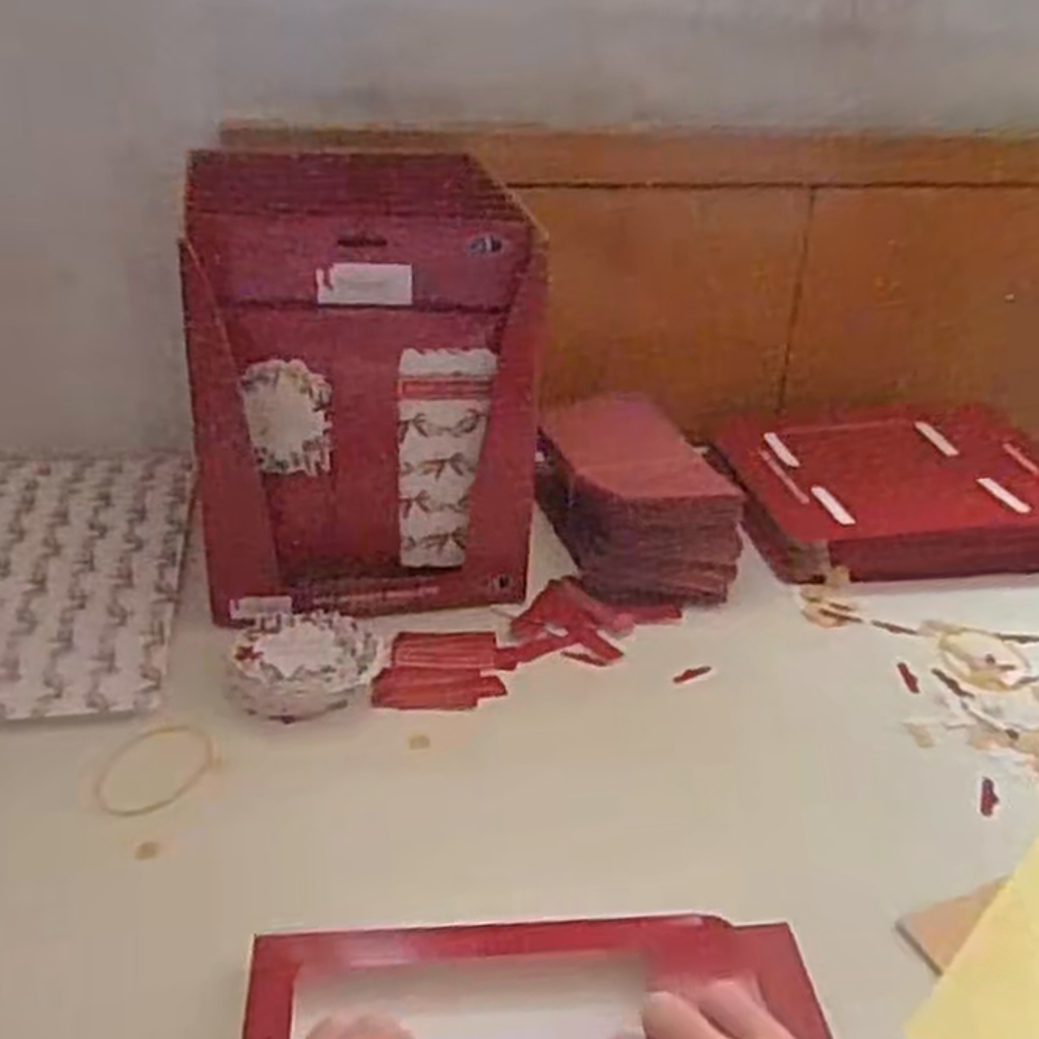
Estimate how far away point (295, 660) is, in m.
0.607
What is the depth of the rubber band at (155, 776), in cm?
55.5
